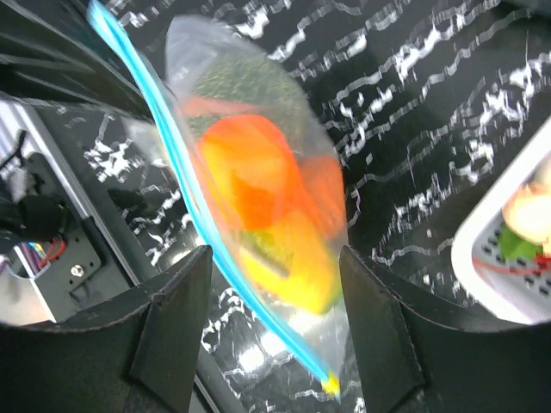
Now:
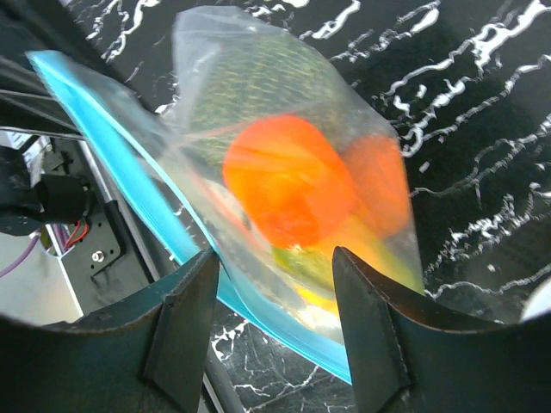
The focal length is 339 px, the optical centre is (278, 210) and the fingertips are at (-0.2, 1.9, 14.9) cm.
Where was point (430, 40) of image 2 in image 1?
[362, 59]
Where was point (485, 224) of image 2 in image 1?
[420, 198]
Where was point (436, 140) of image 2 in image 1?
[376, 138]
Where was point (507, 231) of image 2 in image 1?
[437, 201]
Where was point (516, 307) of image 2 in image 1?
[446, 263]
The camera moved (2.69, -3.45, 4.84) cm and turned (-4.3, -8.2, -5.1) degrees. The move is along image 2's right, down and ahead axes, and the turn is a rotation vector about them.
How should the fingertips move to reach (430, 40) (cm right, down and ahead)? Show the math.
In image 1: (362, 59)
Lens distortion: small
With the camera's turn undone = (362, 59) rotated by (4.3, 8.2, 5.1) degrees = (436, 30)
Shift in y = 30 - 40 = -10 px
Pixels from centre = 30 - 210 = -180 px
Depth = (focal length × move down - pixels from centre × move ahead) / shift = (339 × (-3.45) - (-180) × 4.84) / (-10) = (-1169.55 - (-871.2)) / (-10) = -298.35 / (-10) = 29.8 cm
Right of the camera ≈ 13.6 cm
Down from the camera ≈ -15.1 cm
From the fingertips = (right, down, depth) - fingertips = (13.6, -15.1, 29.8) - (-0.2, 1.9, 14.9) = (13.8, -17.0, 14.9) cm
Is that point where the fingertips would close? no
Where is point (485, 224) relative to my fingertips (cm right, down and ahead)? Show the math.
In image 1: (420, 198)
Lens distortion: small
With the camera's turn undone = (420, 198) rotated by (4.3, 8.2, 5.1) degrees = (484, 187)
Shift in y = 187 - 224 = -37 px
Pixels from centre = 187 - 210 = -23 px
Depth = (focal length × move down - pixels from centre × move ahead) / shift = (339 × (-3.45) - (-23) × 4.84) / (-37) = (-1169.55 - (-111.32)) / (-37) = -1058.23 / (-37) = 28.6 cm
Right of the camera ≈ 17.6 cm
Down from the camera ≈ 1.3 cm
From the fingertips = (right, down, depth) - fingertips = (17.6, 1.3, 28.6) - (-0.2, 1.9, 14.9) = (17.8, -0.6, 13.7) cm
Is that point where the fingertips would close? no
